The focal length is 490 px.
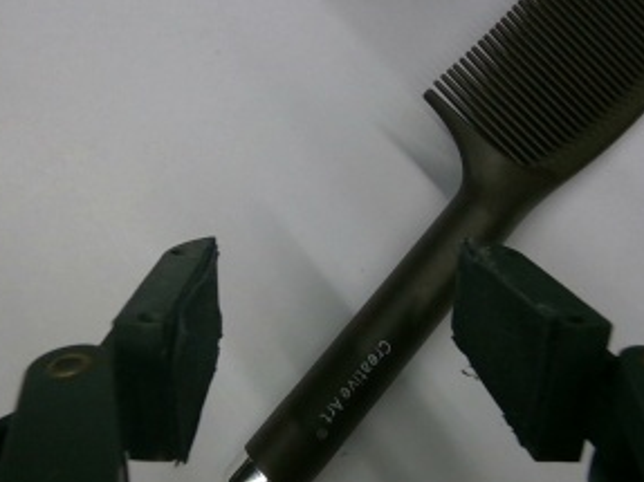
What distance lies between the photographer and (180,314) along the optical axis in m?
0.071

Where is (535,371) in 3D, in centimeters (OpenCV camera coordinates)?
(3.1, 1.9, 7.3)

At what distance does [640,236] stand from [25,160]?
0.192m

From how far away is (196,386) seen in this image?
7.9 cm

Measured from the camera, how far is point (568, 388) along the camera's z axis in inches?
2.78

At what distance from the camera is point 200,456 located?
13.3 centimetres

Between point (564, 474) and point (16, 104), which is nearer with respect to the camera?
point (564, 474)

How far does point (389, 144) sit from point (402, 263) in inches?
1.55

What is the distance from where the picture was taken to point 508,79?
148 millimetres

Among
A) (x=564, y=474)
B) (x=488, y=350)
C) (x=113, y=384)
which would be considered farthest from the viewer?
(x=564, y=474)

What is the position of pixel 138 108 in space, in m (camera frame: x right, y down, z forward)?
(-0.062, -0.044, 0.160)

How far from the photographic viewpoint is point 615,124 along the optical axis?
15.0 centimetres

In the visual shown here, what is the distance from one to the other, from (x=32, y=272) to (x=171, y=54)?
85 millimetres

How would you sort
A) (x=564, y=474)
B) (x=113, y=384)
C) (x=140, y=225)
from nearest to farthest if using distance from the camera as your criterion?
(x=113, y=384)
(x=564, y=474)
(x=140, y=225)

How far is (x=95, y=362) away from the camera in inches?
2.50

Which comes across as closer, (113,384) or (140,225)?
(113,384)

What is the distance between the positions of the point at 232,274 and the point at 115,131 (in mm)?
64

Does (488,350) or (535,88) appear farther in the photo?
(535,88)

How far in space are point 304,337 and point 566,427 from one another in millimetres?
79

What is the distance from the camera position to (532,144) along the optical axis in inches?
5.77

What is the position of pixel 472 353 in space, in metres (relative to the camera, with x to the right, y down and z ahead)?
(0.028, 0.021, 0.091)

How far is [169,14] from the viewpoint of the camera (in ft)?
0.554

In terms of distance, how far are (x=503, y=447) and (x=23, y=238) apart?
15.5 cm
